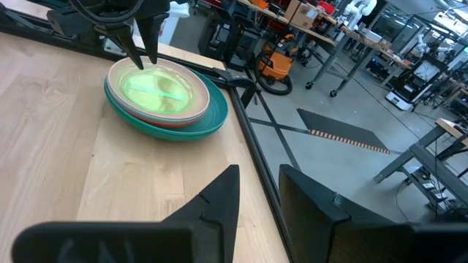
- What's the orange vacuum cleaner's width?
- 0.469 metres
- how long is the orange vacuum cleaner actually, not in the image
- 0.668 metres
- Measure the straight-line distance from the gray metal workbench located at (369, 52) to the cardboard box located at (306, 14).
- 1.366 metres
